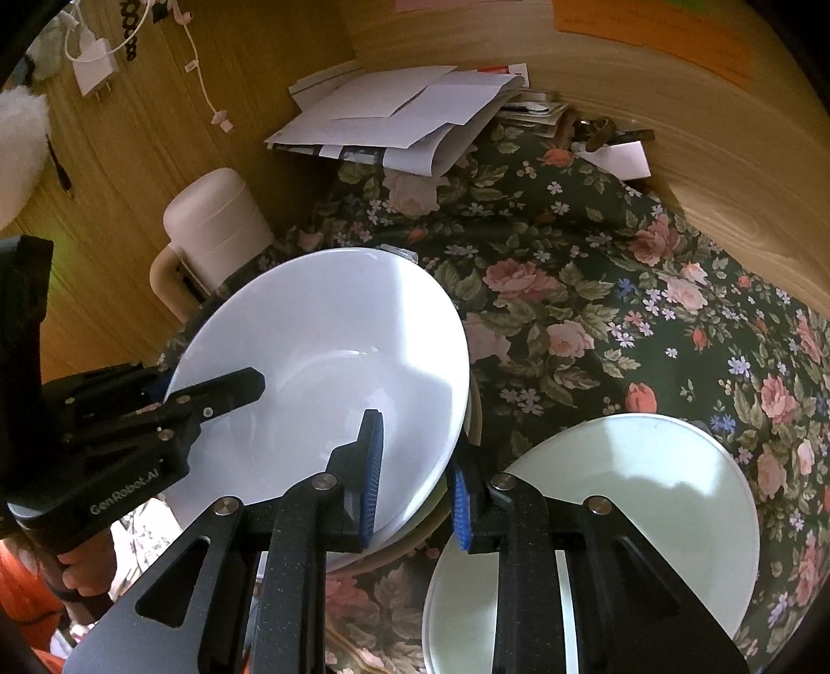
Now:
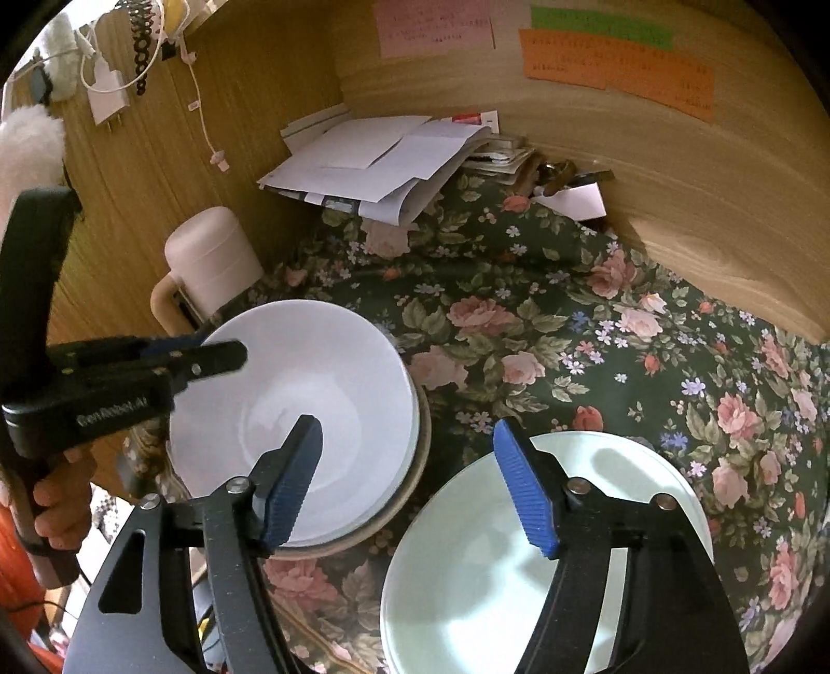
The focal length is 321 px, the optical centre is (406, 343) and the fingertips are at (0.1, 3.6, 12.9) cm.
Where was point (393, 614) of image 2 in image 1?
[437, 623]
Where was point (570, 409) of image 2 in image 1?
[622, 386]
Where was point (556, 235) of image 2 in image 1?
[600, 193]
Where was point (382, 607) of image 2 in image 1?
[424, 616]
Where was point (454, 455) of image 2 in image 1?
[498, 441]
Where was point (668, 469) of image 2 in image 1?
[722, 453]
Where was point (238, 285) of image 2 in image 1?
[246, 252]
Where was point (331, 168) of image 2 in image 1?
[349, 119]
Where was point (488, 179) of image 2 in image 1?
[526, 130]
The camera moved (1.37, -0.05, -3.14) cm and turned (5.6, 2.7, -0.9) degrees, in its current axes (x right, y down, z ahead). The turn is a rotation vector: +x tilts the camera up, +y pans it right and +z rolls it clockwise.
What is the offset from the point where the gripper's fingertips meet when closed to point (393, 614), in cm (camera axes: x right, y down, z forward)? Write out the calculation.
In image 1: (437, 623)
Lens distortion: too large to triangulate
Estimated depth ~ 11.9 cm
Right of the camera ~ -0.6 cm
Down from the camera ~ 13.7 cm
From the fingertips = (right, down, depth) - fingertips = (-0.6, 13.7, 11.9) - (0.1, 3.6, 12.9) = (-0.7, 10.1, -1.0) cm
Would closing now pinch that exact spot? no
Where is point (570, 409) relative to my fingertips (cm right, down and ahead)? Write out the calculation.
In image 1: (622, 386)
Lens distortion: too large to triangulate
Estimated depth ~ 21.4 cm
Right of the camera ~ 12.3 cm
Down from the camera ~ 4.9 cm
From the fingertips = (right, down, depth) - fingertips = (12.3, 4.9, 21.4) - (0.1, 3.6, 12.9) = (12.2, 1.3, 8.5) cm
Would closing now pinch that exact spot? no
